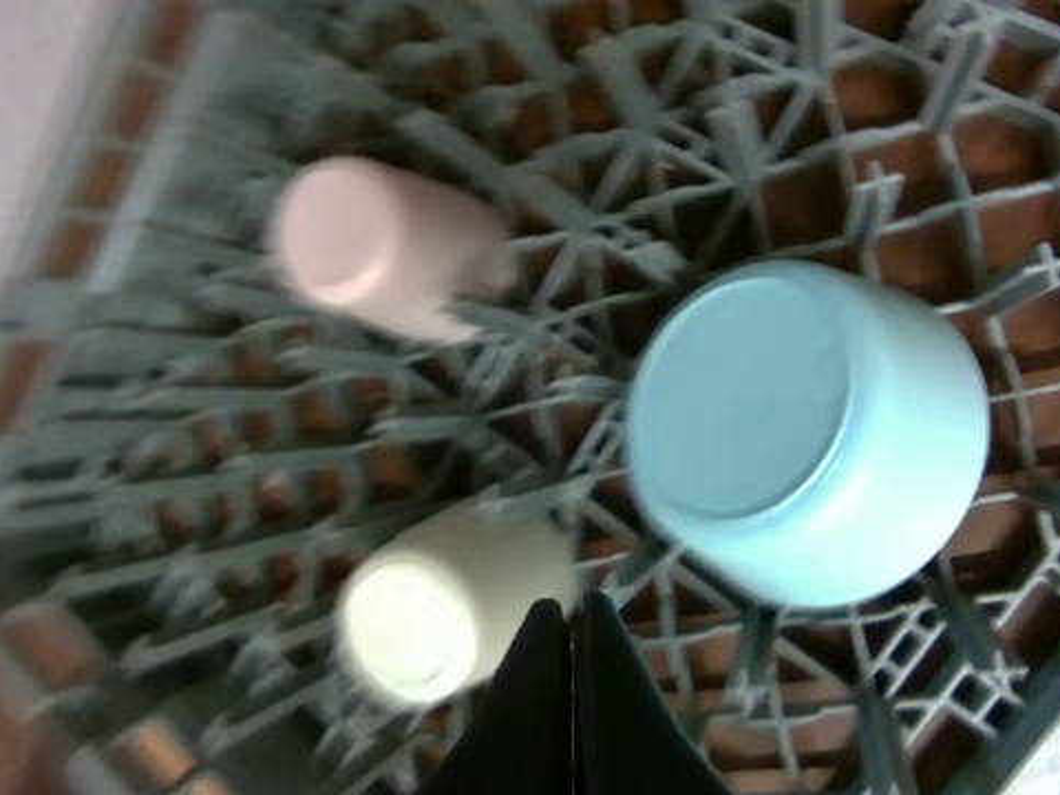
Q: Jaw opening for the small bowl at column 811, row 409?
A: 4.3 inches
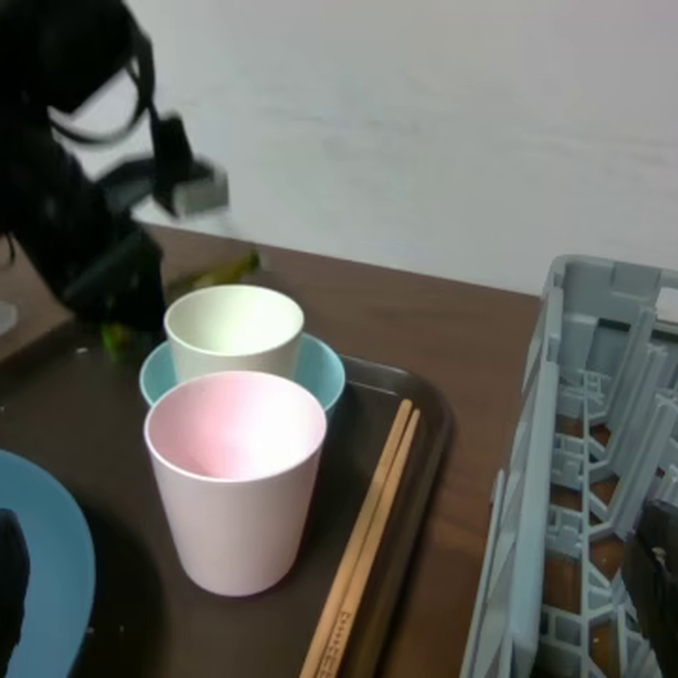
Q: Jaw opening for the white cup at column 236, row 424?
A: 2.5 inches
